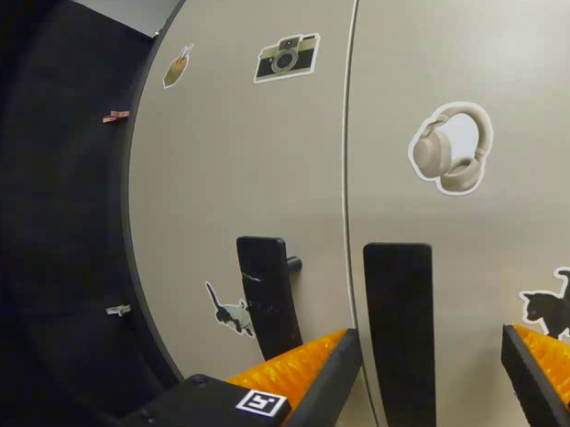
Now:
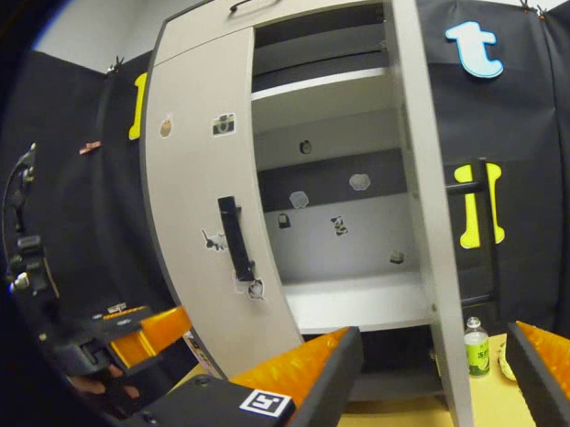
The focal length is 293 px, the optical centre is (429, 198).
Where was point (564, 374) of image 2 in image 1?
on the gripper
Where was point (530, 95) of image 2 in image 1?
out of view
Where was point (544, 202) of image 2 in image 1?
out of view
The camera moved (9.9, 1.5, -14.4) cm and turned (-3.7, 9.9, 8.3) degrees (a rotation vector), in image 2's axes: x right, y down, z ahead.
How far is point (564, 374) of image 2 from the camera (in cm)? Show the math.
Same point in image 1: it moves with the camera, so can't triangulate
Depth by eye ~ 8.5 cm
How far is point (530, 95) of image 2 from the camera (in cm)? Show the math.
Same point in image 1: out of view, so can't triangulate
Depth by eye ~ 92.0 cm
